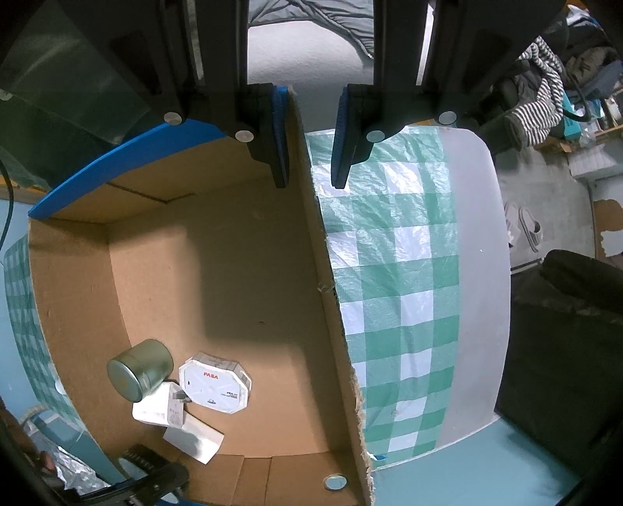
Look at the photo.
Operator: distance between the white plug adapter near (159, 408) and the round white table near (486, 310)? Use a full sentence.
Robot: Taking depth into account, the white plug adapter near (159, 408) and the round white table near (486, 310) are 338 mm apart.
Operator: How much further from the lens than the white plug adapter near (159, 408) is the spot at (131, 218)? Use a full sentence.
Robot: The offset in depth of the spot at (131, 218) relative to the white plug adapter near (159, 408) is 42 mm.
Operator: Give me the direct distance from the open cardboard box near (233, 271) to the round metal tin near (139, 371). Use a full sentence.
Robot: From the open cardboard box near (233, 271) to the round metal tin near (139, 371) it is 123 mm.
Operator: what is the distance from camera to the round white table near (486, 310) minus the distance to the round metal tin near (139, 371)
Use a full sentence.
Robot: The camera's distance to the round white table near (486, 310) is greater than its distance to the round metal tin near (139, 371) by 60 mm.
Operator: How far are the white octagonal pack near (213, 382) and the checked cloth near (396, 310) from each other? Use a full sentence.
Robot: A string stretched from the white octagonal pack near (213, 382) to the checked cloth near (396, 310) would measure 172 mm.
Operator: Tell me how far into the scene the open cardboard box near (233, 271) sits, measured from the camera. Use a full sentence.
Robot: The photo places the open cardboard box near (233, 271) at a depth of 191 mm.
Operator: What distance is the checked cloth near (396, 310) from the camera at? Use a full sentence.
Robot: The z-distance from the camera to the checked cloth near (396, 310) is 194 mm.
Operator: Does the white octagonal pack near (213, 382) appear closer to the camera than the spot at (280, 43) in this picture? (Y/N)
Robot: Y.
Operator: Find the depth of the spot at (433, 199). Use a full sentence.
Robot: From where the picture was taken, the spot at (433, 199) is about 196 mm away.
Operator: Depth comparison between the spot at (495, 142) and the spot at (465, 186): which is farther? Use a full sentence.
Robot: When the spot at (495, 142) and the spot at (465, 186) are compared by camera distance, the farther is the spot at (495, 142).
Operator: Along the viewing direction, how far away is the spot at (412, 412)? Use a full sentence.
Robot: The spot at (412, 412) lies at roughly 193 mm from the camera.
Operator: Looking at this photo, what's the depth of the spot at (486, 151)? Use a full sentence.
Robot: The camera is separated from the spot at (486, 151) by 199 mm.
